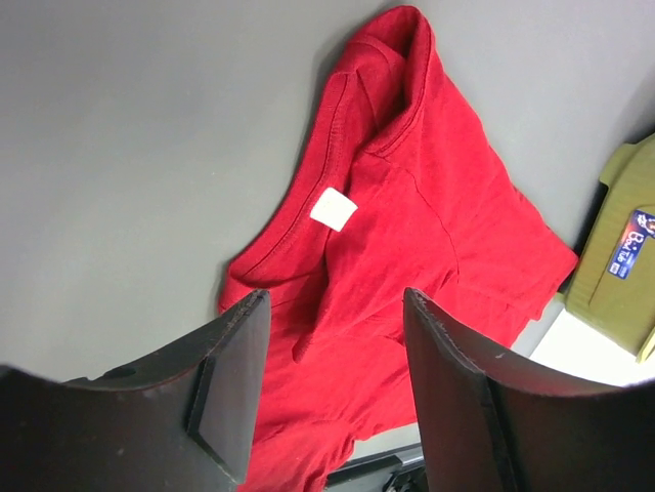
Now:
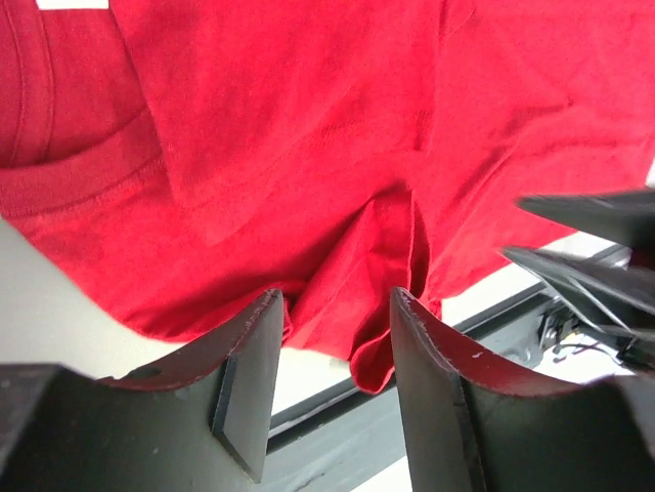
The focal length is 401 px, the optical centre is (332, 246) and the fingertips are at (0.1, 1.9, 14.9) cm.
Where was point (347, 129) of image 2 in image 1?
[380, 319]
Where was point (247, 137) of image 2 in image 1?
[351, 312]
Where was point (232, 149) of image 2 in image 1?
[344, 316]
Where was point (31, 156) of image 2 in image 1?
[252, 279]
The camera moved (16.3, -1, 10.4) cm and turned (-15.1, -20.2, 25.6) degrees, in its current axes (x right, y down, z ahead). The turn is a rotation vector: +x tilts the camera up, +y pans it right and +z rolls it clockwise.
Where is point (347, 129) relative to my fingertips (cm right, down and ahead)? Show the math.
Same point in image 1: (380, 319)
Lens distortion: small
With the camera's turn undone = (380, 319) rotated by (15.1, 20.2, -25.6) degrees = (538, 152)
Parallax in x = 538 - 347 = 191 px
Pixels from centre = 538 - 332 = 206 px
Depth = (focal length · move right - pixels from centre · move ahead) / parallax = (401 · 16.3 - 206 · 10.4) / 191 = (6536.3 - 2142.4) / 191 = 4393.9 / 191 = 23.0 cm
Right of the camera = (x - centre x) · depth / focal length = (347 - 332) · 23.0 / 401 = 0.9 cm
Down from the camera = (y - centre y) · depth / focal length = (129 - 246) · 23.0 / 401 = -6.7 cm
Offset = (right, down, depth) - fingertips = (0.9, -6.7, 23.0) - (0.1, 1.9, 14.9) = (0.8, -8.6, 8.1) cm
Between the fingers? no
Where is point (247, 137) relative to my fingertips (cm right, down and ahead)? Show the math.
Same point in image 1: (351, 312)
Lens distortion: small
With the camera's turn undone = (351, 312) rotated by (15.1, 20.2, -25.6) degrees = (502, 160)
Parallax in x = 502 - 247 = 255 px
Pixels from centre = 502 - 332 = 170 px
Depth = (focal length · move right - pixels from centre · move ahead) / parallax = (401 · 16.3 - 170 · 10.4) / 255 = (6536.3 - 1768) / 255 = 4768.3 / 255 = 18.7 cm
Right of the camera = (x - centre x) · depth / focal length = (247 - 332) · 18.7 / 401 = -4.0 cm
Down from the camera = (y - centre y) · depth / focal length = (137 - 246) · 18.7 / 401 = -5.1 cm
Offset = (right, down, depth) - fingertips = (-4.0, -5.1, 18.7) - (0.1, 1.9, 14.9) = (-4.1, -7.0, 3.8) cm
Between the fingers? no
